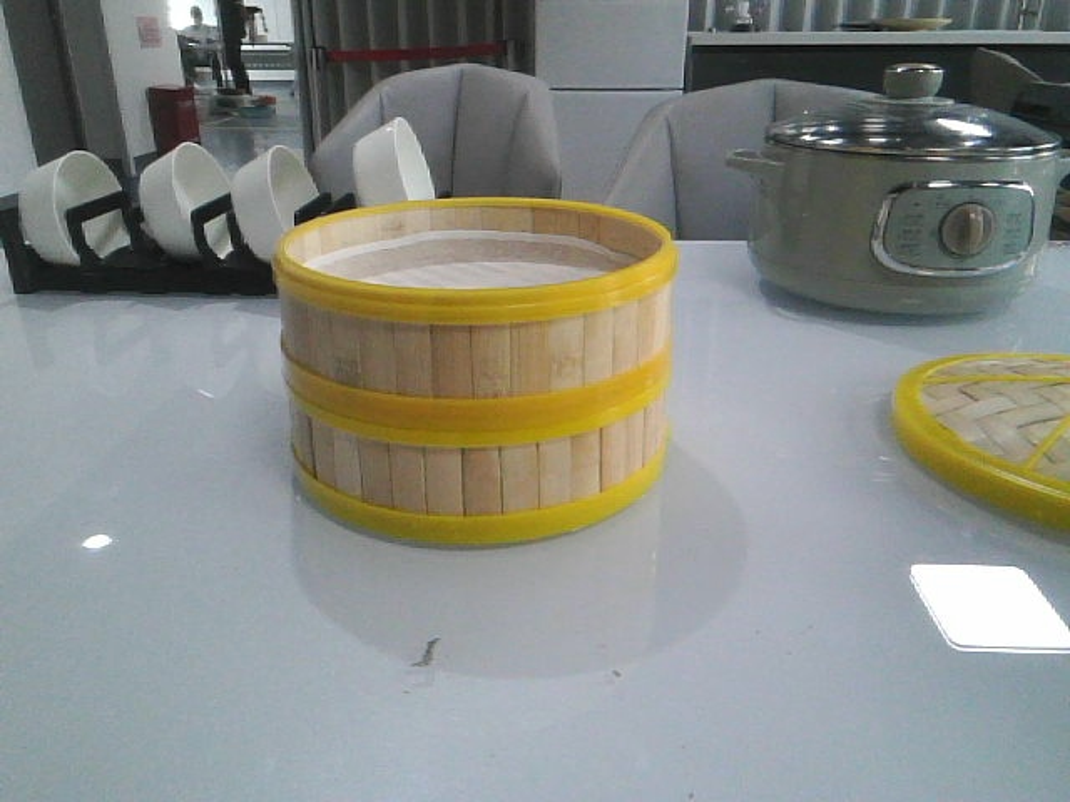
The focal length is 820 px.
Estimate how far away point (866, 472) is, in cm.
47.2
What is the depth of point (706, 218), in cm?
107.9
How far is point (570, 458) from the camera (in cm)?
39.7
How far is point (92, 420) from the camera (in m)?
0.538
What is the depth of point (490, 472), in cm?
38.7
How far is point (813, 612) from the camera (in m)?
0.360
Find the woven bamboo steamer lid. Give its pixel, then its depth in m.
(997, 426), 0.457 m
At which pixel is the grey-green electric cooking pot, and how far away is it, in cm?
(853, 234), 65.9 cm
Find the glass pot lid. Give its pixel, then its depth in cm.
(912, 116), 69.9 cm
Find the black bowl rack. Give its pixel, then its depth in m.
(109, 256), 0.845 m
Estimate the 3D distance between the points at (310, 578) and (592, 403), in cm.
15.6
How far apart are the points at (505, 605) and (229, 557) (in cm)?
14.0
